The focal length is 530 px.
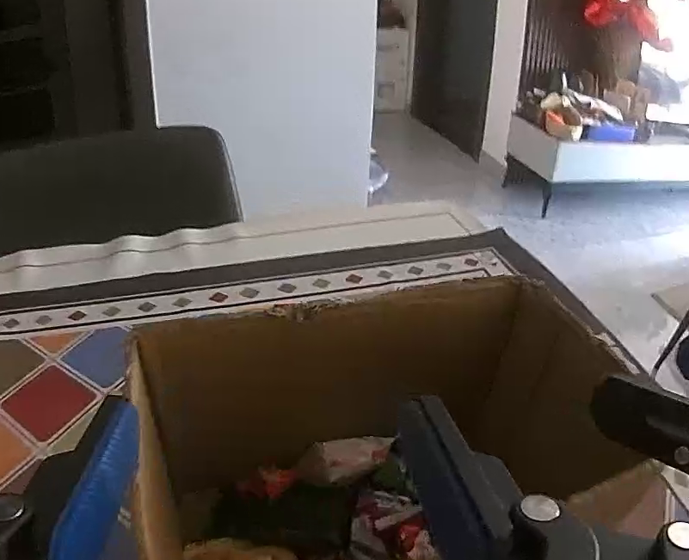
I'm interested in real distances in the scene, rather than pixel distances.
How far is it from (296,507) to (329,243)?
377mm

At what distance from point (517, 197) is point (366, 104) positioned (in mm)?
1379

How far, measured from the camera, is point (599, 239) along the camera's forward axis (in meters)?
2.243

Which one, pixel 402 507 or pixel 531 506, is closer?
pixel 531 506

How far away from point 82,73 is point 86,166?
91.6cm

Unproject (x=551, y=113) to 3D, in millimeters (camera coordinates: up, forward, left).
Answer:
(728, 2168, -948)

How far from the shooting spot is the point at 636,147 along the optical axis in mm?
2314

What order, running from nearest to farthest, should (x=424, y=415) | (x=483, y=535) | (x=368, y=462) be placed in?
1. (x=483, y=535)
2. (x=424, y=415)
3. (x=368, y=462)

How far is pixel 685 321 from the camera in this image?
1.389m

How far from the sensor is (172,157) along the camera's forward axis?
2.092ft

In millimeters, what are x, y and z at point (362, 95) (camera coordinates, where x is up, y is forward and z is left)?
(515, 1420, -60)

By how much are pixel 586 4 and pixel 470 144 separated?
1108 millimetres

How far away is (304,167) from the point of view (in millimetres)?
1480

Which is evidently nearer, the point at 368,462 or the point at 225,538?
the point at 225,538

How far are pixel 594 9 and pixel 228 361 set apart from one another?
8.736ft

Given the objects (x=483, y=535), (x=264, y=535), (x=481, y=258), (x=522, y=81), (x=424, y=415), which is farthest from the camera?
(x=522, y=81)

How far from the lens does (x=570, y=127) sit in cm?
211.5

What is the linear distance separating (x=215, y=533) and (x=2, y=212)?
508mm

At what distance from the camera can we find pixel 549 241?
2.202 m

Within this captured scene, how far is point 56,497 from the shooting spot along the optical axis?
0.078 meters

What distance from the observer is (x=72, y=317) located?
477 millimetres

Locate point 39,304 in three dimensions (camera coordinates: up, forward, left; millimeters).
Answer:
(-27, 492, 320)

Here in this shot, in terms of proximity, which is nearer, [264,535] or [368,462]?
[264,535]
